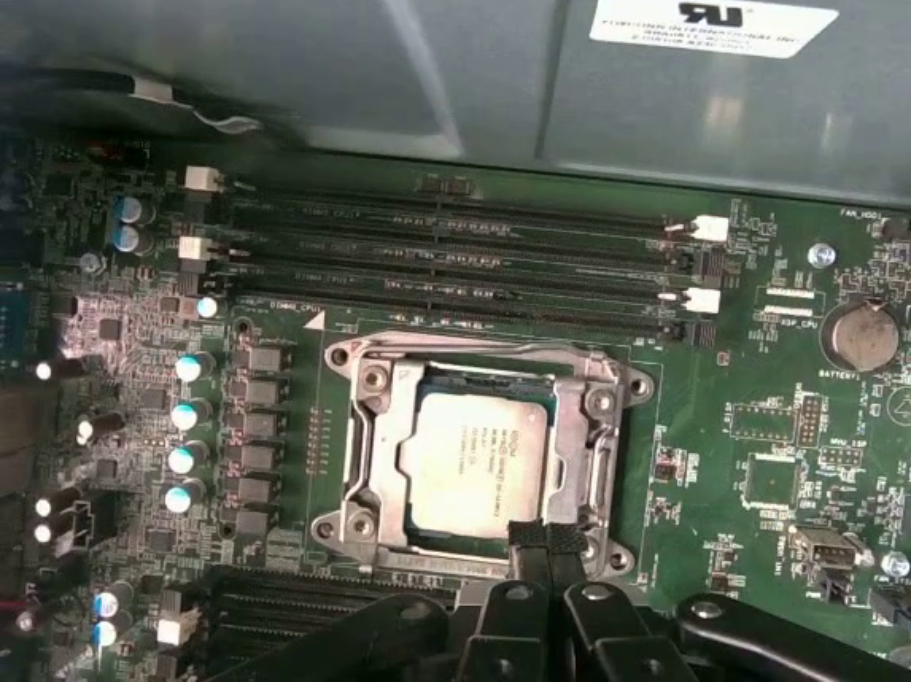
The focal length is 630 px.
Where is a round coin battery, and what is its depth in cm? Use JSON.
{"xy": [870, 336], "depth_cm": 19.2}
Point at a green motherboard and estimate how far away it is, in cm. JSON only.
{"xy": [763, 476], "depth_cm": 20.1}
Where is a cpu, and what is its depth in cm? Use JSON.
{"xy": [474, 458], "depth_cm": 19.4}
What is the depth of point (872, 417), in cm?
20.0
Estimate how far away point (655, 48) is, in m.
0.096
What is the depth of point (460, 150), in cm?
18.9
